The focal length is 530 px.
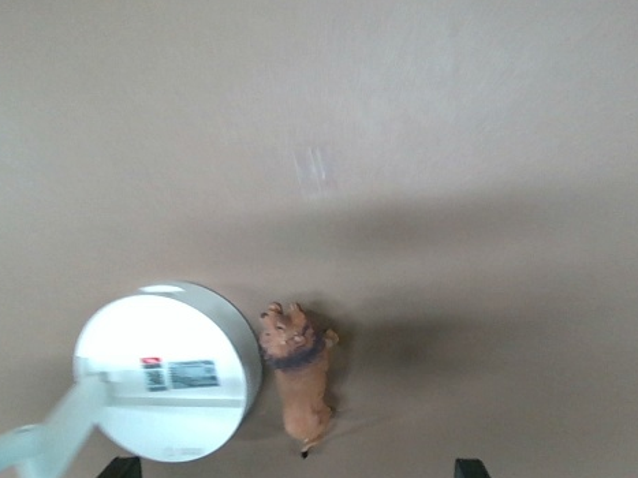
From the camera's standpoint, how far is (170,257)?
360 mm

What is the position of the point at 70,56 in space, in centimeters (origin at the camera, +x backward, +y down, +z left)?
(-34.8, -11.6, 15.9)

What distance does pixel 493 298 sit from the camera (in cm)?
32.5

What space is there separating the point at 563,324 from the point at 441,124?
0.14 m

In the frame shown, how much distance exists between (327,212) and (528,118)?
13.0 centimetres

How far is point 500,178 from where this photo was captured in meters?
0.31

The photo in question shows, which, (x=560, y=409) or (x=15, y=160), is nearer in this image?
(x=560, y=409)

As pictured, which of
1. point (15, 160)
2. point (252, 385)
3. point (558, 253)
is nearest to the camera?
point (558, 253)

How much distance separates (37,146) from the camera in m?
0.36

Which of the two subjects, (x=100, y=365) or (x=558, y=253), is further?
(x=100, y=365)

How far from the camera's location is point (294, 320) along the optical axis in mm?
291

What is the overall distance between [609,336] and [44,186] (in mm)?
382

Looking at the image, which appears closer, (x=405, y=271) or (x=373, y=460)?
(x=405, y=271)

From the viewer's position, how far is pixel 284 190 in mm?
338

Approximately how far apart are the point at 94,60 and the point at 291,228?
0.538 ft

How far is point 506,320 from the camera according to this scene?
32.6cm

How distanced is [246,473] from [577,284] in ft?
0.86

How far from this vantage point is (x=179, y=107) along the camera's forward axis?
341mm

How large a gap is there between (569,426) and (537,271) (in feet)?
0.35

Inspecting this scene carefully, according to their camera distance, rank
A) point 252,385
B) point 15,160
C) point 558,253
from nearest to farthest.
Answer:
point 558,253 → point 252,385 → point 15,160

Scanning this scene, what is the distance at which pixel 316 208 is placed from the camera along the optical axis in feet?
1.10

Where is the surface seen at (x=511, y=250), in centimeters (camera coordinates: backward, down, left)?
(-31.9, 0.7, -11.7)

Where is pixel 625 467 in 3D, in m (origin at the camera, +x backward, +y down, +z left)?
(-0.328, 0.149, -0.199)
